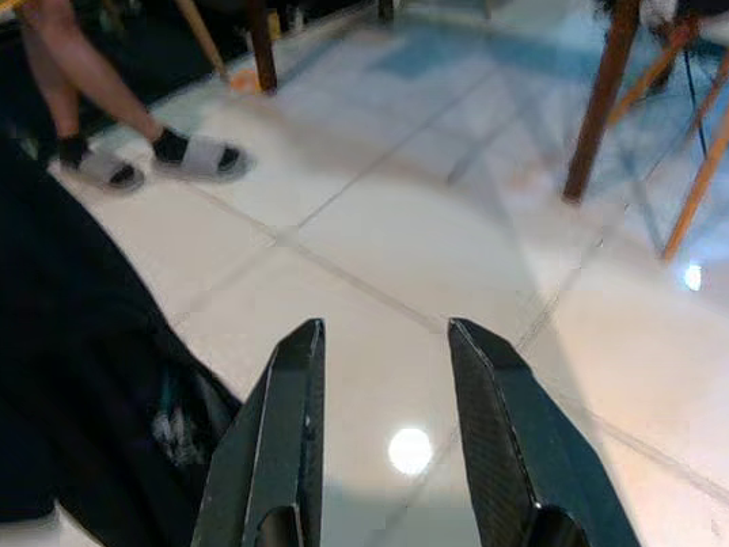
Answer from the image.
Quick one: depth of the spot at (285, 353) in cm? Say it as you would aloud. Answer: Nine centimetres.
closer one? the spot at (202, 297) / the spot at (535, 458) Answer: The spot at (535, 458).
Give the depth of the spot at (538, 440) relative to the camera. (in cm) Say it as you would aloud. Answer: Eight centimetres.
